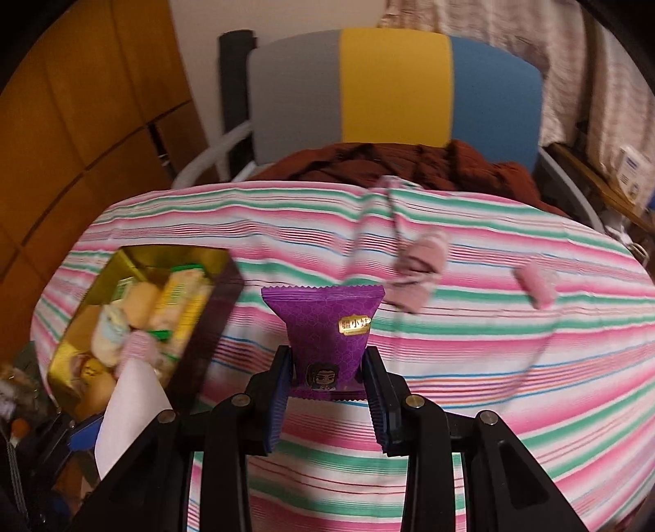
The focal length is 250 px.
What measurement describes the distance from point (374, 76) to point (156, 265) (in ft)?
2.698

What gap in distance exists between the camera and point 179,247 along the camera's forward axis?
0.287m

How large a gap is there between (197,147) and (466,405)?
1.549 m

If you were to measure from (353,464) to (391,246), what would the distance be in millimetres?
247

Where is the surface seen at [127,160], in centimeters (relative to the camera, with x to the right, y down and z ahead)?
(-84.3, -53.9, 71.9)

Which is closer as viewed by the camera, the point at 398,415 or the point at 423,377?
the point at 398,415

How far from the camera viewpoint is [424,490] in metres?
0.041

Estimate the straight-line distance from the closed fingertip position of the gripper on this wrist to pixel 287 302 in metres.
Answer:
0.041

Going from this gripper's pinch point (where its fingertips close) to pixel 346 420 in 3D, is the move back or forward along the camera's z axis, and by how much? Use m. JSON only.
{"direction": "forward", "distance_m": 0.061}

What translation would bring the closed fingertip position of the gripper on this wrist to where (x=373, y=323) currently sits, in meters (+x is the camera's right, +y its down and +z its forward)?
(0.045, 0.000, 0.115)

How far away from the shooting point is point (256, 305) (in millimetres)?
269

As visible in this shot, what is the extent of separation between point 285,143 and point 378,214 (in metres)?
0.717

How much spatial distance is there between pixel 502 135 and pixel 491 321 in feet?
2.601

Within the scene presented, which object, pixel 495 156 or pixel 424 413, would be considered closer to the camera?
pixel 424 413

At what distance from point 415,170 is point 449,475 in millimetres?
742

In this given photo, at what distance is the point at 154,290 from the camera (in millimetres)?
273

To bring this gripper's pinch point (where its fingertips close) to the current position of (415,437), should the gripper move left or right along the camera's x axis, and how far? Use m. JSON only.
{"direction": "right", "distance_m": 0.026}

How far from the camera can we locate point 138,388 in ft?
0.308

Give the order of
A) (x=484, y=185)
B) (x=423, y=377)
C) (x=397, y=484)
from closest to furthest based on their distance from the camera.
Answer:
(x=397, y=484) → (x=423, y=377) → (x=484, y=185)

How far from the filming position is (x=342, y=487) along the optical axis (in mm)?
155

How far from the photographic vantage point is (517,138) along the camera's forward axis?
1.893 feet

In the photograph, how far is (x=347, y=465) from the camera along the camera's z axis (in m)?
0.166

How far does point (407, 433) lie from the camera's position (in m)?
0.067

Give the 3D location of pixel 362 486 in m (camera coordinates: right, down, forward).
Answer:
(0.029, 0.159, 0.153)

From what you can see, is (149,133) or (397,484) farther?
(149,133)

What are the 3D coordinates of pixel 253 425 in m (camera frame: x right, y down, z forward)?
(-0.023, 0.044, 0.069)

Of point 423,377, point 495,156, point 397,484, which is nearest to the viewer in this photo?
point 397,484
